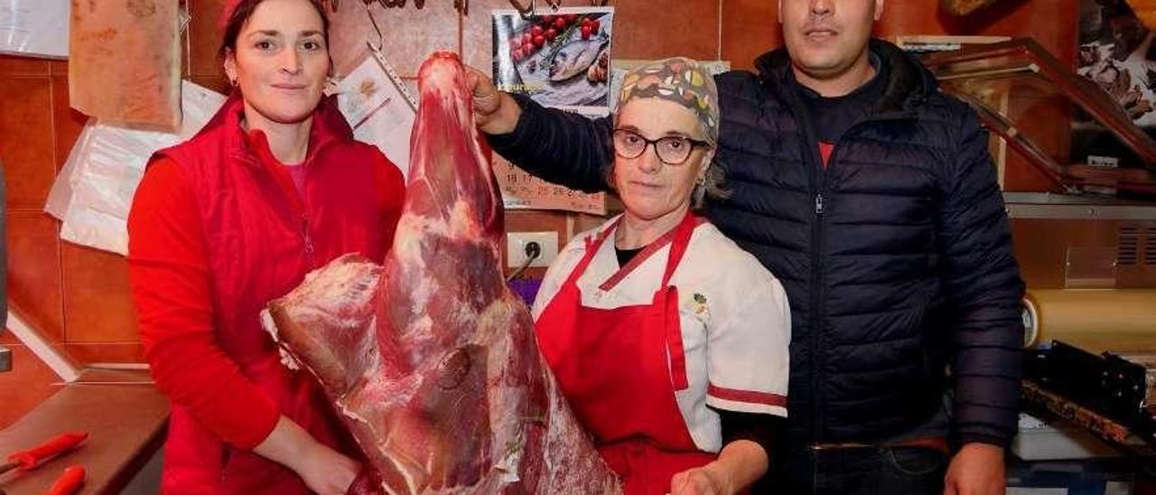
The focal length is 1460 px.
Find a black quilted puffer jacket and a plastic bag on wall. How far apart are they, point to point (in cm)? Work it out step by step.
Black quilted puffer jacket: pixel (855, 244), depth ≈ 223.7 cm
Plastic bag on wall: pixel (116, 173), depth ≈ 281.8 cm
Offset across the image ≈ 132.4 cm
Depth offset = 281.8 - 223.7 = 58.1 cm
Distance = sqrt(offset across the image^2 + depth offset^2) = sqrt(132.4^2 + 58.1^2) = 144.6 cm
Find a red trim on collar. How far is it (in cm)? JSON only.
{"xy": [643, 256], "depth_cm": 204.7}
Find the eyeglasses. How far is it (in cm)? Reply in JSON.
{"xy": [661, 145], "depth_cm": 201.7}
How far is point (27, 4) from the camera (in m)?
2.740
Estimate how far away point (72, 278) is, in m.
2.885
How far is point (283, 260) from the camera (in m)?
2.034
